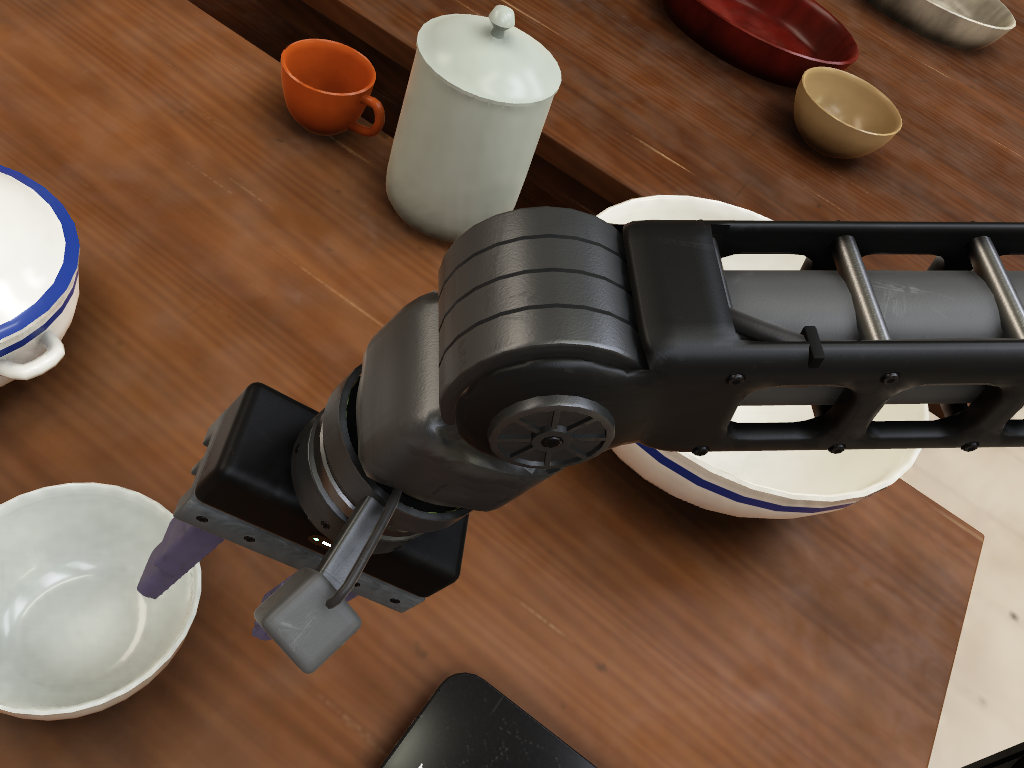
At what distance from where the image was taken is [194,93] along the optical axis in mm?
827

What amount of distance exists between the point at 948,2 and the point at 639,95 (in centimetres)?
86.5

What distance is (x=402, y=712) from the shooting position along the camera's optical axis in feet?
1.74

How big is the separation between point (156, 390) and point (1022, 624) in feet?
6.19

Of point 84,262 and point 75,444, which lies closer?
point 75,444

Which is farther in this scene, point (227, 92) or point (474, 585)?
point (227, 92)

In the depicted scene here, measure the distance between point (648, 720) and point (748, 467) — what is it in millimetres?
242

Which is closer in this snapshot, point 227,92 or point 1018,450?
point 227,92

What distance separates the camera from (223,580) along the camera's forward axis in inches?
21.57

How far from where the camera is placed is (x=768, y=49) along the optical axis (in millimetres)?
1138

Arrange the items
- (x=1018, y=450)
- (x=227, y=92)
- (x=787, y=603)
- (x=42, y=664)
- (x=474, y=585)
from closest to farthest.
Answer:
(x=42, y=664)
(x=474, y=585)
(x=787, y=603)
(x=227, y=92)
(x=1018, y=450)

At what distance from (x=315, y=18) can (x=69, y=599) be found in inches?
32.78

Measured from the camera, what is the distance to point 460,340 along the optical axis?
0.25m

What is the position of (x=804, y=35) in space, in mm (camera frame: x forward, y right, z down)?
(1279, 432, -514)

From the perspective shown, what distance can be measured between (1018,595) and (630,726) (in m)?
1.70

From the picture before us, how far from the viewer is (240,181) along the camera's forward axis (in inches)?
30.40

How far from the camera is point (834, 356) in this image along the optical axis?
251 millimetres

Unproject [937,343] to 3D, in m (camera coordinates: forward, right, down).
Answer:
(0.253, 0.124, -0.012)

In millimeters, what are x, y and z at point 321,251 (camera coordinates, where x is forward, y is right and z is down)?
(748, -164, -114)

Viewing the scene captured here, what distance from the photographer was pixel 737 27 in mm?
1135

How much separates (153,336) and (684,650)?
45.0cm

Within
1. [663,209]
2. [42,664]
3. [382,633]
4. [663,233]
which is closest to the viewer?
[663,233]

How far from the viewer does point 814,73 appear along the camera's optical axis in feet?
3.65
